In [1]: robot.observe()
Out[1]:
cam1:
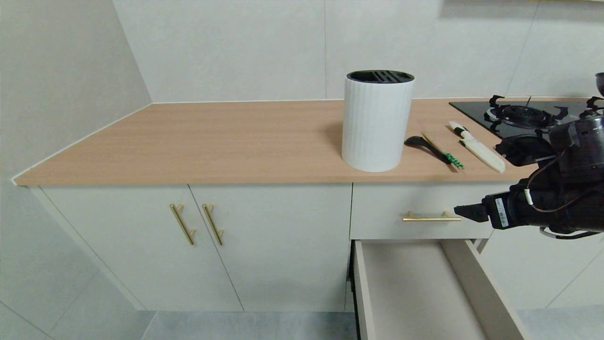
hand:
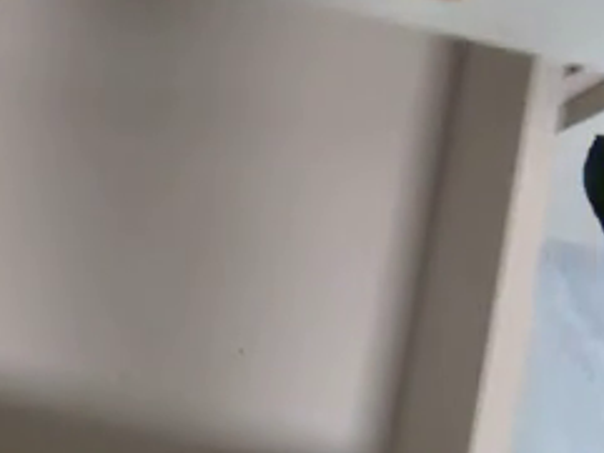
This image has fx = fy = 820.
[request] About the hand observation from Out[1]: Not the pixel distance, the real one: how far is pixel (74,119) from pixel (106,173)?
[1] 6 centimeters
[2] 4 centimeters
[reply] 2
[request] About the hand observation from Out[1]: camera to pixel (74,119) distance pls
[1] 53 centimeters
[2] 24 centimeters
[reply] 1
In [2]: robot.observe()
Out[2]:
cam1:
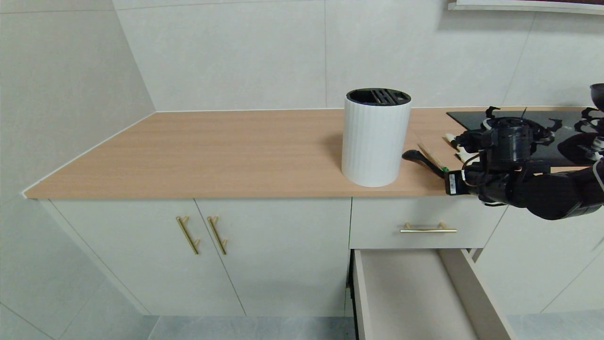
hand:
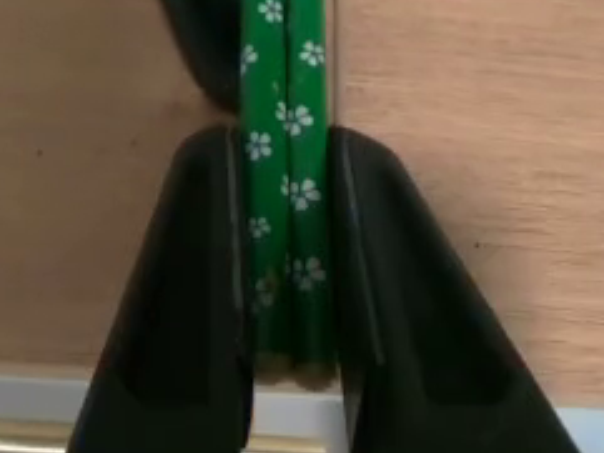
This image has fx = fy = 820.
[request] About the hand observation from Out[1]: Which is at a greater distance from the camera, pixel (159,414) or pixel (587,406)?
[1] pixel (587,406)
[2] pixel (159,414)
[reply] 1
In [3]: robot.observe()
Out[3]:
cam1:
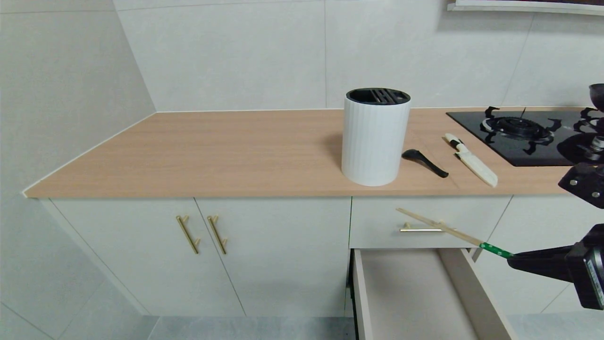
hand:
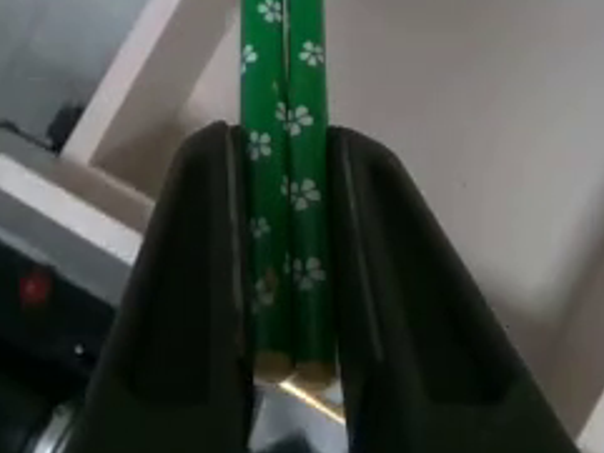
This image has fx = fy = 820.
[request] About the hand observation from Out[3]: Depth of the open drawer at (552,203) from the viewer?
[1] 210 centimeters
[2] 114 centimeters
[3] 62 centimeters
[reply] 3
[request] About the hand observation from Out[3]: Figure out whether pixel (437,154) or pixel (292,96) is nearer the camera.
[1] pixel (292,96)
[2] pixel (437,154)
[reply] 1
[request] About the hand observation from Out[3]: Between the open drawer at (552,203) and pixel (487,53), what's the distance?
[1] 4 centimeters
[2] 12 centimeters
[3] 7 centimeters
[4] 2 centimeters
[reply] 2
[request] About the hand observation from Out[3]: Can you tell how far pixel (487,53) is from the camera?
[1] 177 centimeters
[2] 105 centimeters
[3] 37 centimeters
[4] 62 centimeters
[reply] 4
